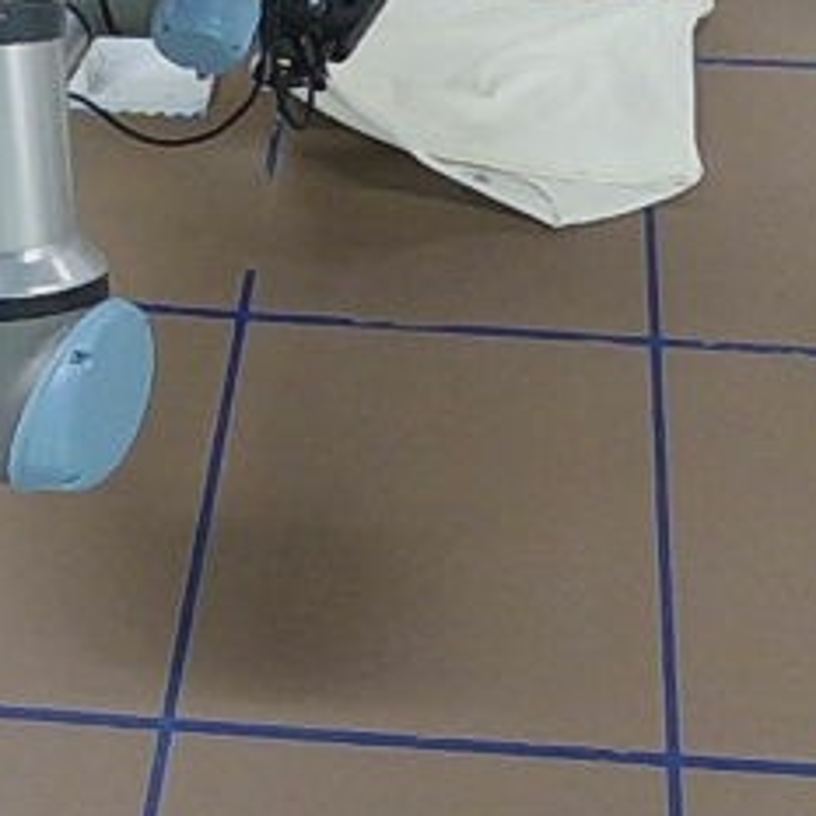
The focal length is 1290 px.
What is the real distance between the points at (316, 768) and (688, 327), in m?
0.548
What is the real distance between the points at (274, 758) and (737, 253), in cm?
67.1
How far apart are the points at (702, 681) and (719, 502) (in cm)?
16.7
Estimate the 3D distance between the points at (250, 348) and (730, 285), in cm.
47.4
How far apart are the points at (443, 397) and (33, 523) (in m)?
0.380
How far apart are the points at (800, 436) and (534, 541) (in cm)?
27.3
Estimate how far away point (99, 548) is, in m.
1.110
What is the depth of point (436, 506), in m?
1.132
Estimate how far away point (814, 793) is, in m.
0.991
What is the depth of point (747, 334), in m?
1.249
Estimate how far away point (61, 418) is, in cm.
70.8
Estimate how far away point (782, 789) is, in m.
0.993
